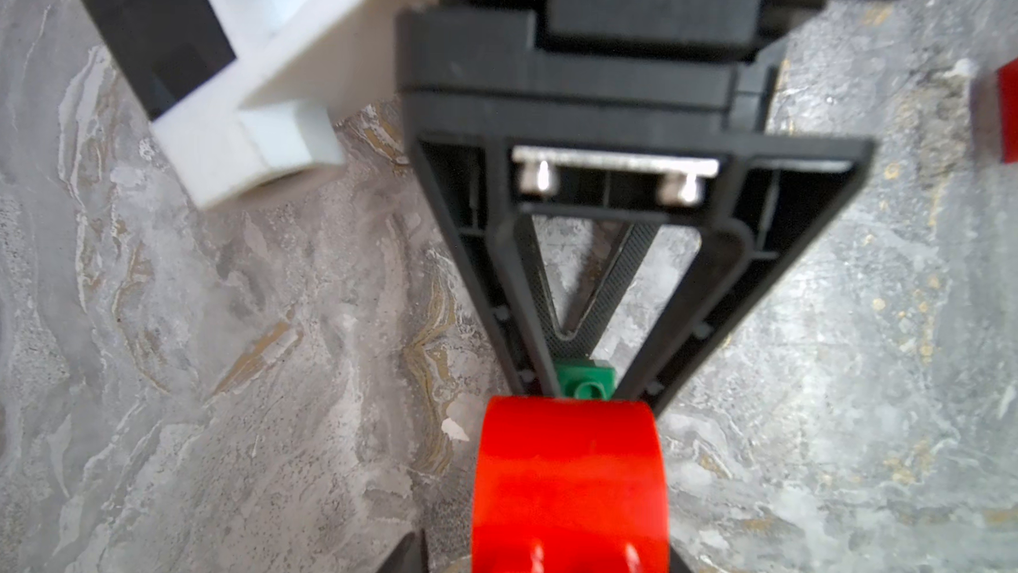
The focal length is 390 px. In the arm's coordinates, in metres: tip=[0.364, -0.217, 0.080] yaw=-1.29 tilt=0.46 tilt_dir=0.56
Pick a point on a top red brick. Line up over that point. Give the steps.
Top red brick: pixel (566, 511)
Where the gripper would land: (531, 545)
Gap right in the image ≈ 0.010 m
Gap up in the image ≈ 0.020 m
Image right, in the arm's axes = (cos(yaw), sin(yaw)) = (cos(-1.29), sin(-1.29)) = (0.277, -0.961)
Image up, in the arm's axes = (-sin(yaw), cos(yaw)) = (0.961, 0.277)
Move = gap right · image right + gap up · image up = 0.010 · (0.277, -0.961) + 0.020 · (0.961, 0.277) = (0.022, -0.004) m
Target = tip + move = (0.364, -0.217) + (0.022, -0.004) = (0.386, -0.221) m
Length of the move = √(0.022² + (-0.004)²) = 0.022 m
Already lined up (within 0.02 m)? 0.022 ≥ 0.02, so no
